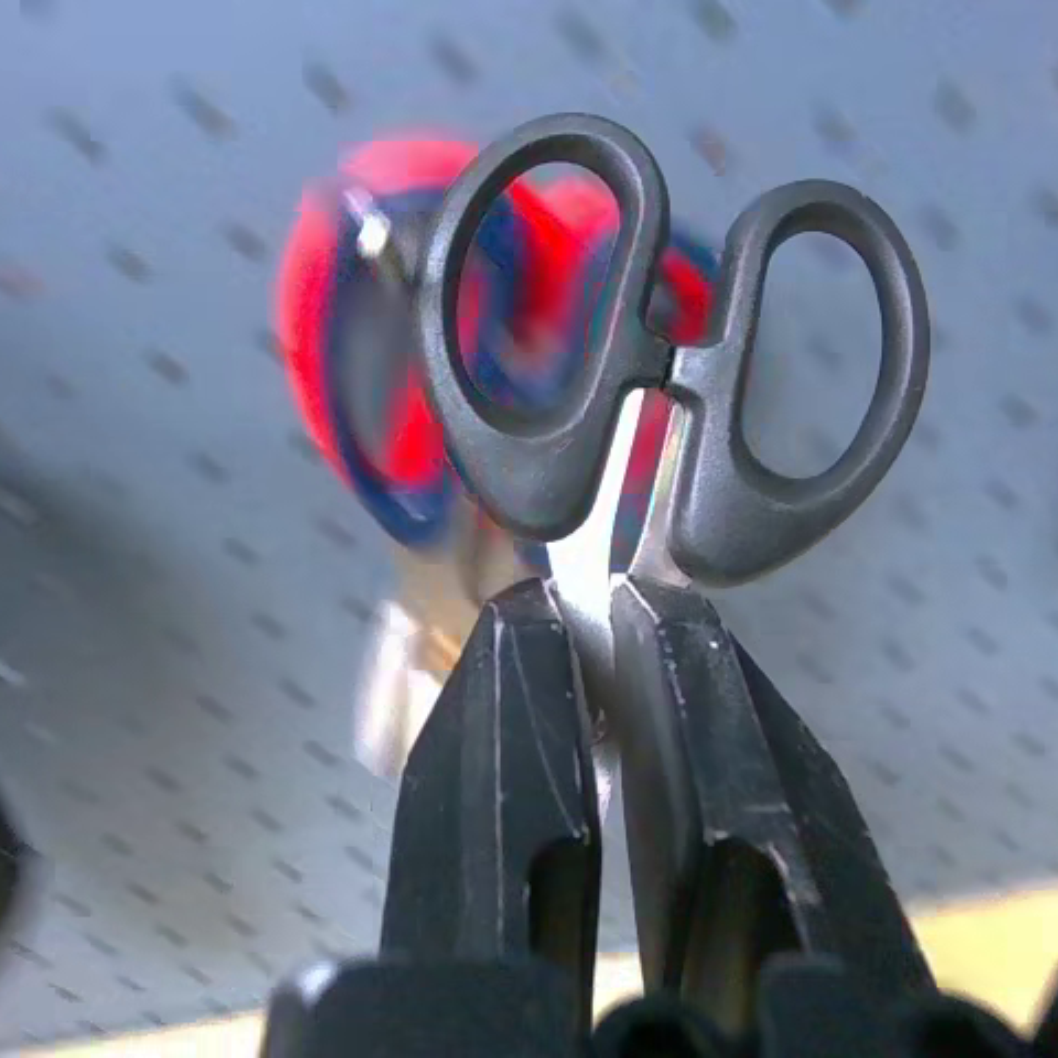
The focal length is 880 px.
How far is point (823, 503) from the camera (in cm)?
10.2
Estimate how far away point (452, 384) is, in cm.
9.9
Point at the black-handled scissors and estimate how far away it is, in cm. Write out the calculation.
Pixel: (737, 519)
Edge pixels: (419, 287), (910, 422)
Apparent span = √((910 − 419)² + (422 − 287)²) = 509 px
True span ≈ 6.0 cm
Distance from the camera = focal length × true span / apparent span = 880 × 6.0 / 509 = 10.4 cm
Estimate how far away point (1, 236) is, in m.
0.17
